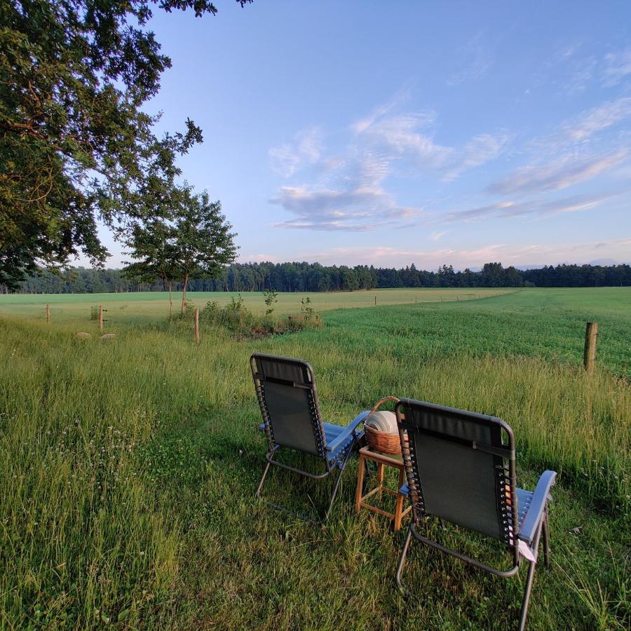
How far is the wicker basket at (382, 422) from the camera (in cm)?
239.5
